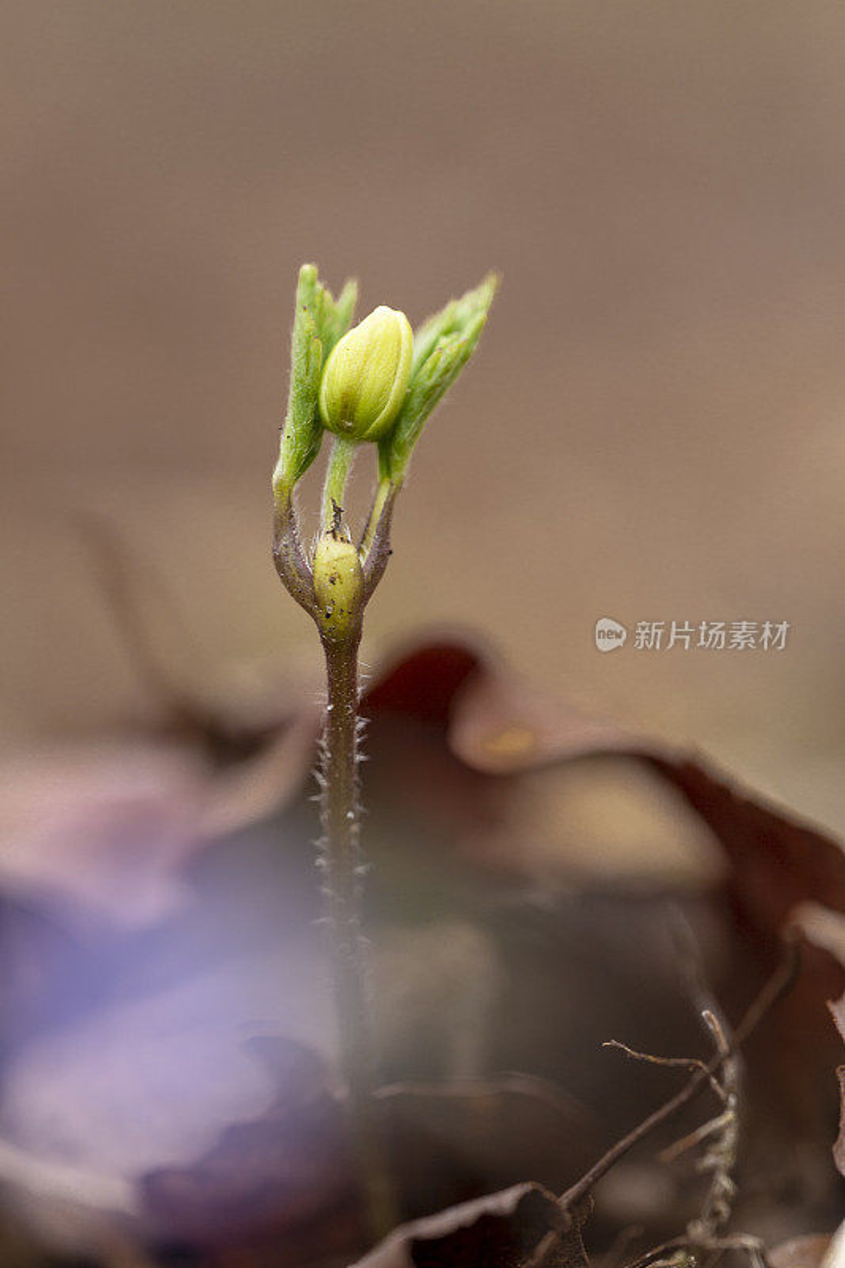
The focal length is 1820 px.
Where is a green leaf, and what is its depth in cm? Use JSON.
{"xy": [308, 373], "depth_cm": 13.0}
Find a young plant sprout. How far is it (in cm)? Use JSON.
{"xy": [344, 582], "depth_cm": 12.6}
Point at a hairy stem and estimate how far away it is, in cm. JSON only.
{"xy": [349, 928], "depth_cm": 13.7}
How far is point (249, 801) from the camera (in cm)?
16.9
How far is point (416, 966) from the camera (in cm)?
17.1
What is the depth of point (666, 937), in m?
0.173
